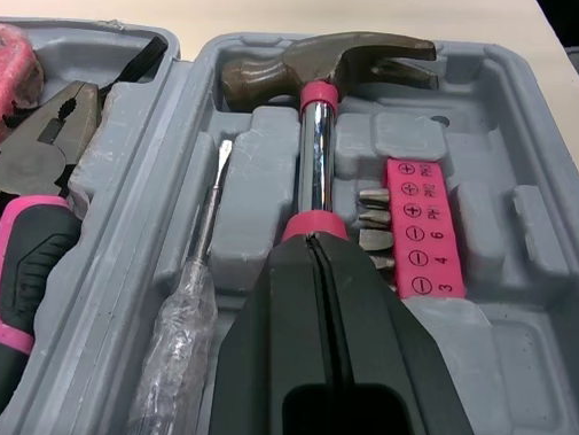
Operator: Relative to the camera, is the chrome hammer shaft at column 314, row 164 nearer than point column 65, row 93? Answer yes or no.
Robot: yes
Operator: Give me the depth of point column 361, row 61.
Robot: 15.9 cm
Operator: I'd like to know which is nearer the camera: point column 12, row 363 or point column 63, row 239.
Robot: point column 12, row 363
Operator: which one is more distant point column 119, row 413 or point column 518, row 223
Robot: point column 518, row 223
